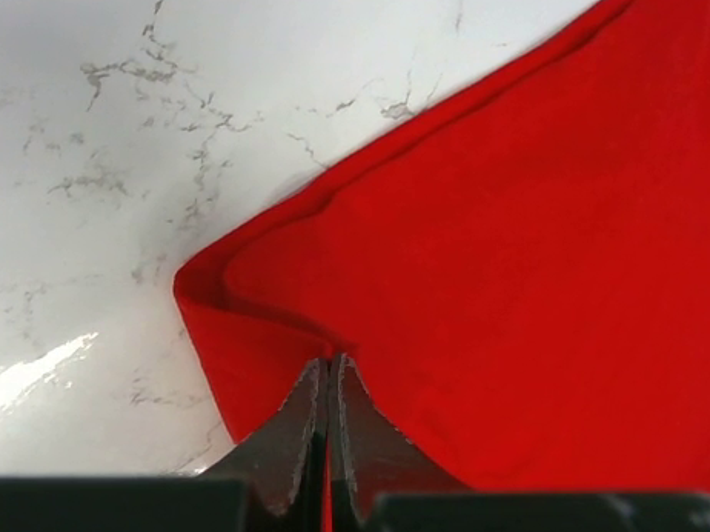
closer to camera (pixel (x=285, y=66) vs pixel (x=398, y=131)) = pixel (x=285, y=66)
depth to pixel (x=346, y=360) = 142 millimetres
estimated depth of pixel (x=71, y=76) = 152 millimetres
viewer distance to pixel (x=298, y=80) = 188 millimetres
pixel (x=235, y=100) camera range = 178 millimetres
